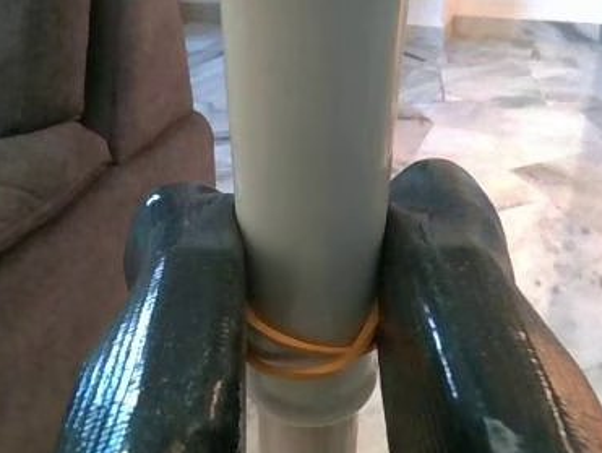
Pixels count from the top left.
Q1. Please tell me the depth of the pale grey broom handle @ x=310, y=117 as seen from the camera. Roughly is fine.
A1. Approximately 7 centimetres.

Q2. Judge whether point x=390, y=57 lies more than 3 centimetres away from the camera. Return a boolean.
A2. True

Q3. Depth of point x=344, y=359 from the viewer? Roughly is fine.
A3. Approximately 9 centimetres.

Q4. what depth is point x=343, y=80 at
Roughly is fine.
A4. Approximately 7 centimetres.

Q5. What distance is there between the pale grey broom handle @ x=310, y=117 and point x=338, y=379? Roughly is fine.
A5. Approximately 4 centimetres.

